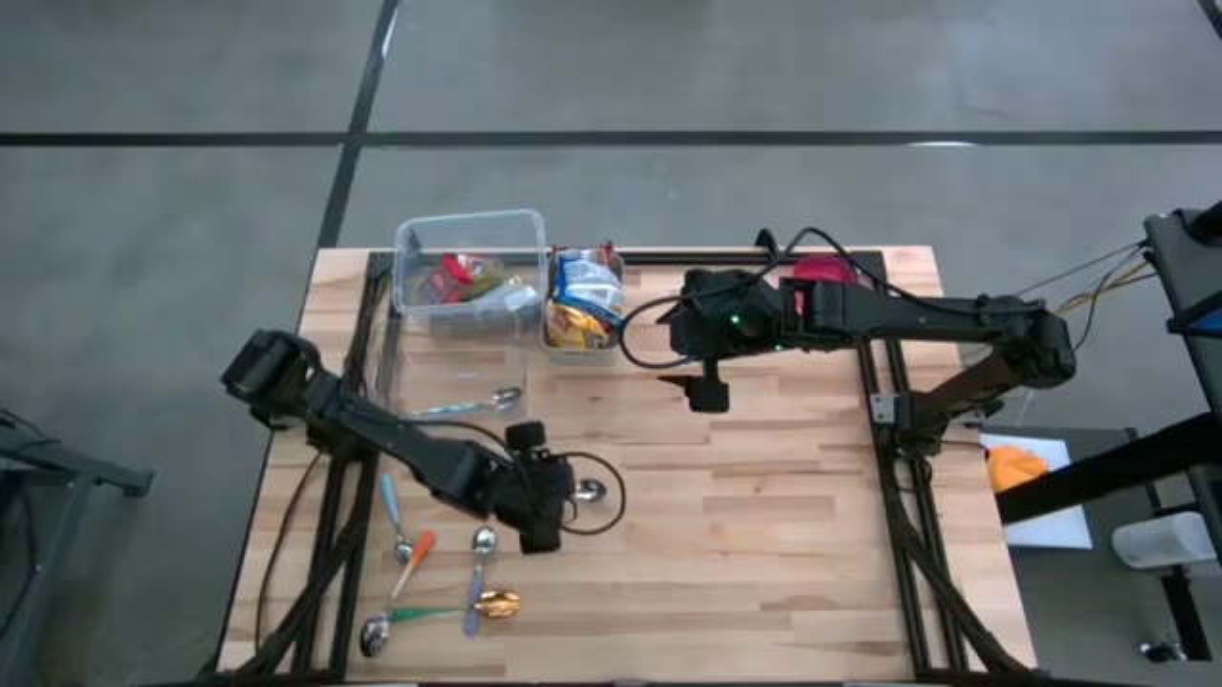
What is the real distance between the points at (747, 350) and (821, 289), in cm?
11.6
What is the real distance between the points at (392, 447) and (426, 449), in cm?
3.9
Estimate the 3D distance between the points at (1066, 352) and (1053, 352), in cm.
1.4
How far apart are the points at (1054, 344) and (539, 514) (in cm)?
61.5
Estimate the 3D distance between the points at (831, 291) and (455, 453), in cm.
47.0
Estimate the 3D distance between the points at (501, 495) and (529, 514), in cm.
4.8
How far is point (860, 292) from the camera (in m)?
0.67
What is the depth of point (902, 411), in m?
0.91
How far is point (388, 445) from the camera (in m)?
0.69
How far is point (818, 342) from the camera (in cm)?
66.2
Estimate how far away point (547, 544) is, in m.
0.84
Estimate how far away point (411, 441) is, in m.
0.70
